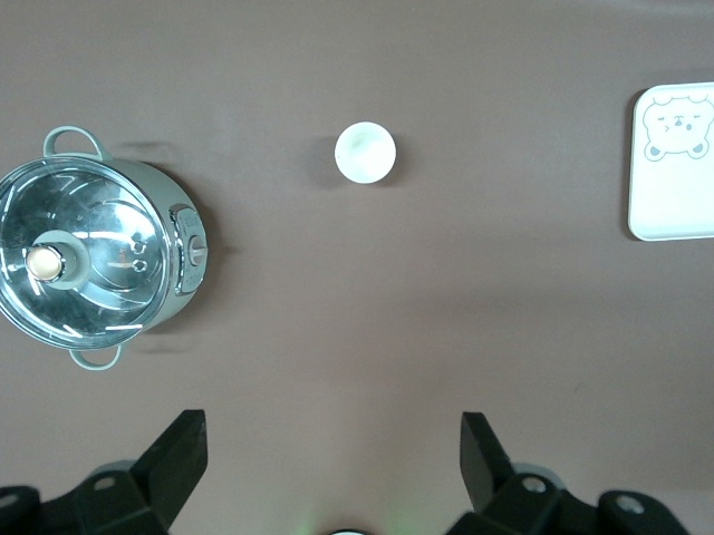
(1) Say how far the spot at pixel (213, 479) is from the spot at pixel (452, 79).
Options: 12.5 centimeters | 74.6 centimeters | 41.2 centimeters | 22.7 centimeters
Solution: 74.6 centimeters
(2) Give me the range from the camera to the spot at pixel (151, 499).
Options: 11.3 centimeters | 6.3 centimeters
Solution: 11.3 centimeters
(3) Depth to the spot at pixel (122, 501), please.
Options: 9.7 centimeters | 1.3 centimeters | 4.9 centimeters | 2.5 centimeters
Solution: 9.7 centimeters
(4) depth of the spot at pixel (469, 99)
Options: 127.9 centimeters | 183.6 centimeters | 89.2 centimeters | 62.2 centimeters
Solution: 62.2 centimeters
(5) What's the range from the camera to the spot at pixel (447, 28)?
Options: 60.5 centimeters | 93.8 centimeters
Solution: 60.5 centimeters
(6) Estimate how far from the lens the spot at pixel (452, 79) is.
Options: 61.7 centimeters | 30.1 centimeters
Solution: 61.7 centimeters
